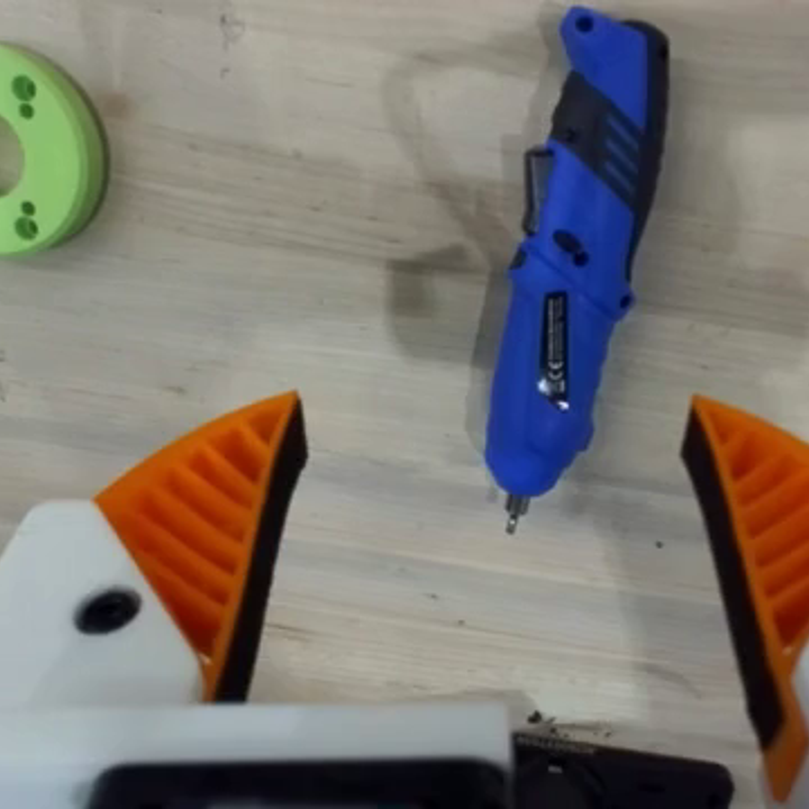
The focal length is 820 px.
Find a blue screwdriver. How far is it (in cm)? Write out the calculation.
Pixel: (589, 169)
Edge pixels: (512, 263), (629, 284)
Span in the image = √((629 − 512)² + (284 − 263)²) = 119 px
Actual span ≈ 4.9 cm
Depth = focal length × actual span ÷ span in the image = 820 × 4.9 ÷ 119 = 33.8 cm
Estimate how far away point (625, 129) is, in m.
0.32
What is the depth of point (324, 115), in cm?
35.1
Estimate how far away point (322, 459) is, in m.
0.40
